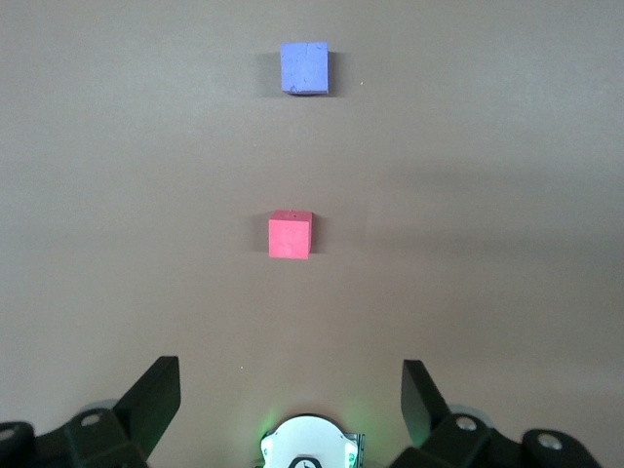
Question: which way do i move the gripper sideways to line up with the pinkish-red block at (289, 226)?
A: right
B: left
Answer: B: left

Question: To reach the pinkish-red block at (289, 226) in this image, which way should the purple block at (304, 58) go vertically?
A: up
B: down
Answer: B: down

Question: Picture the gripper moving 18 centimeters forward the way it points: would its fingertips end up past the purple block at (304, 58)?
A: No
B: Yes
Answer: A: No

